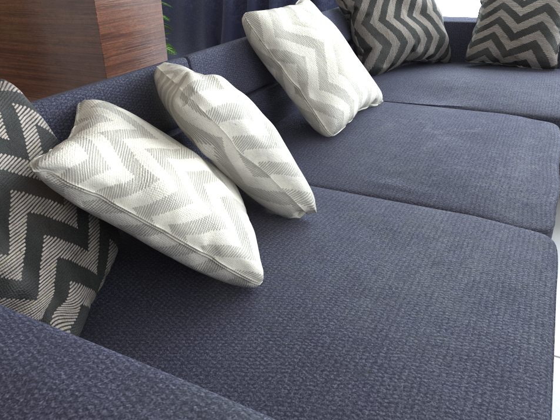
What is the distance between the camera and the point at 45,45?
2.47 meters

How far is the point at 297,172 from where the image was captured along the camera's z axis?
112 centimetres

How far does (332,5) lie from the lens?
11.1ft

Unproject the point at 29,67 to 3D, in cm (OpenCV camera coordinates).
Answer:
(-128, -73, 259)

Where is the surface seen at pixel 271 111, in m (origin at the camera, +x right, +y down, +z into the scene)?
(-0.03, -0.34, 1.75)

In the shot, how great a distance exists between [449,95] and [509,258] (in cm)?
118

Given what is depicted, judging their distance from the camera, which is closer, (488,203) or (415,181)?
(488,203)

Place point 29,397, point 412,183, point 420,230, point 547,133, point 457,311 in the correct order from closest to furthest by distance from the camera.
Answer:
1. point 29,397
2. point 457,311
3. point 420,230
4. point 412,183
5. point 547,133

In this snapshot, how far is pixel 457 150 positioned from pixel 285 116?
639 mm

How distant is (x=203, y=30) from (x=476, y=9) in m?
1.95

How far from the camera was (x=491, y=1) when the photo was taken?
2413 mm

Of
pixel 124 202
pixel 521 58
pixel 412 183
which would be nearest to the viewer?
pixel 124 202

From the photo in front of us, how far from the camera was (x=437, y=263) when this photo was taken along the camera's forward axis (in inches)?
39.3

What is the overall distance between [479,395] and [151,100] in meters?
0.94

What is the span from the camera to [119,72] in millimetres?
2444

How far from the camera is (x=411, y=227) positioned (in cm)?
112

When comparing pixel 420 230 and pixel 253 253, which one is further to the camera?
pixel 420 230

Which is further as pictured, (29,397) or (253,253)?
(253,253)

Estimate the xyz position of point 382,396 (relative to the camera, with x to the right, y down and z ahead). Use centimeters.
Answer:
(13, 24, 71)

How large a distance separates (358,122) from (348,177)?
1.34 feet

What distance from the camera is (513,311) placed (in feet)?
2.88

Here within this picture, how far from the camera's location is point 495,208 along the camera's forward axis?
1213mm

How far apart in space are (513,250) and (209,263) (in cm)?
61
